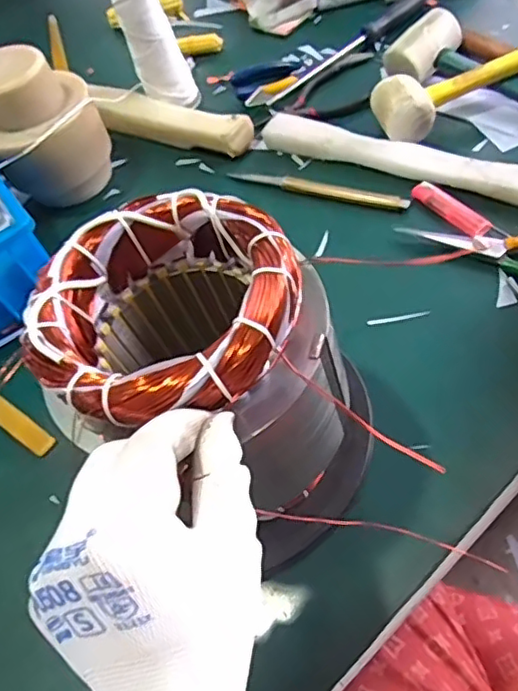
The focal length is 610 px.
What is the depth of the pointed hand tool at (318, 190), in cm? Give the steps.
Opposite edges: (229, 174), (409, 206)
Physical size across the view: about 16.8 cm
Size in pixels = sqrt((409 - 229)^2 + (206 - 174)^2) = 183 px
Distance = focal length * physical size / size in pixels = 610 * 16.8 / 183 = 56.0 cm
